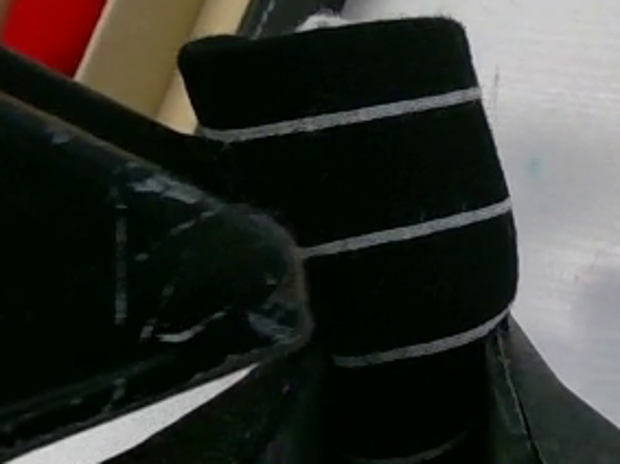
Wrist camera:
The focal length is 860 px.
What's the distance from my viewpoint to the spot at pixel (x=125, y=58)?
Somewhere near 34.3 centimeters.

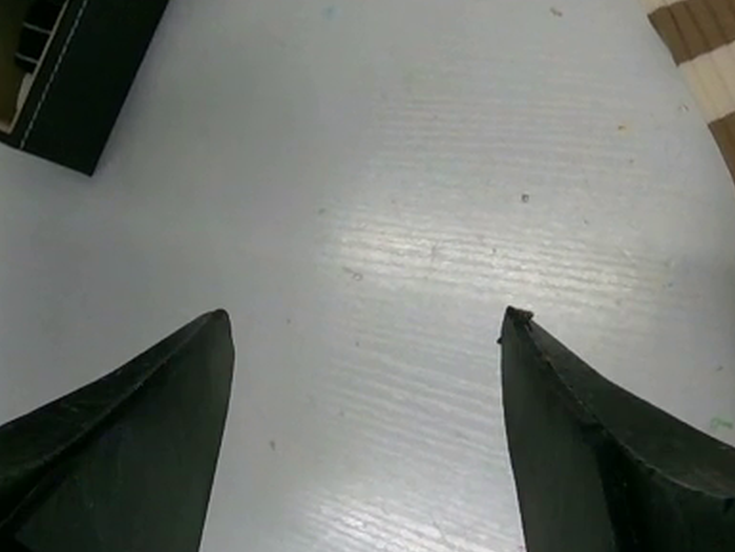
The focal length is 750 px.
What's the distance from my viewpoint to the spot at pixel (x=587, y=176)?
Somewhere near 27.2 centimeters.

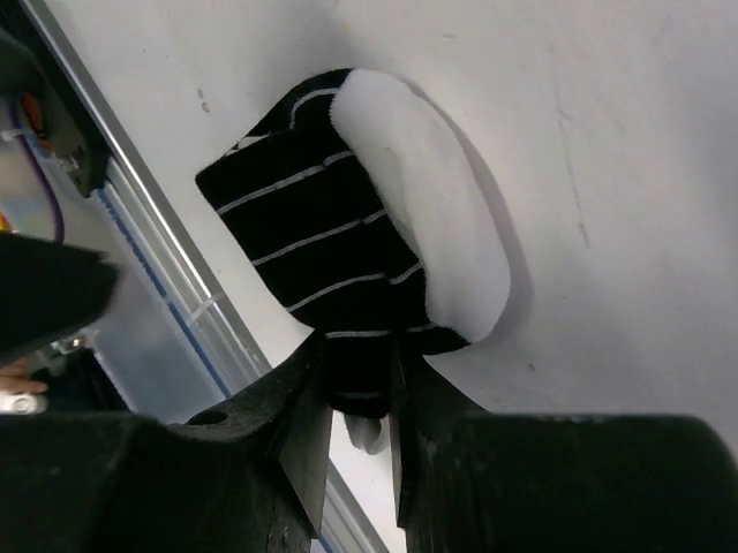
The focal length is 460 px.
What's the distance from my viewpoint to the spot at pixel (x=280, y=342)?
Somewhere near 22.5 centimeters.

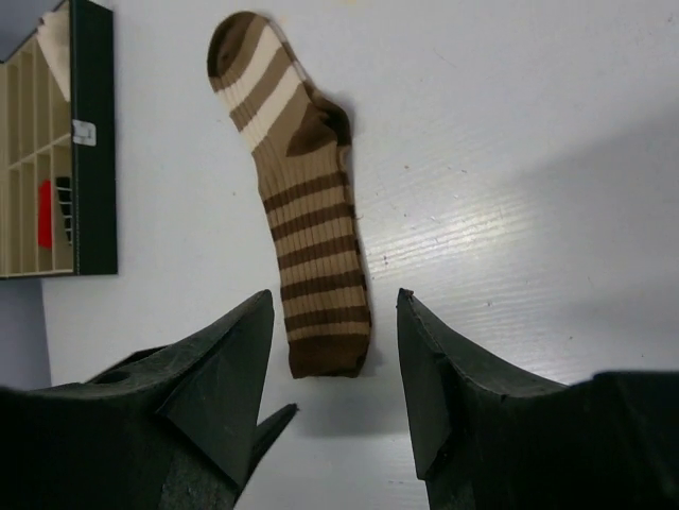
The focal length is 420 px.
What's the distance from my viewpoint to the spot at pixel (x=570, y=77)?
Somewhere near 21.6 centimeters.

